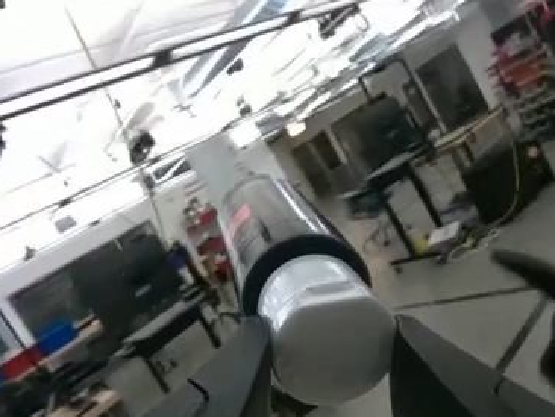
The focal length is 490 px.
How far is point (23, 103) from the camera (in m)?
2.521
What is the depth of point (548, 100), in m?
4.963
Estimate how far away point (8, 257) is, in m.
4.390
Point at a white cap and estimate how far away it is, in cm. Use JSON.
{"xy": [334, 326], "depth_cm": 9.7}
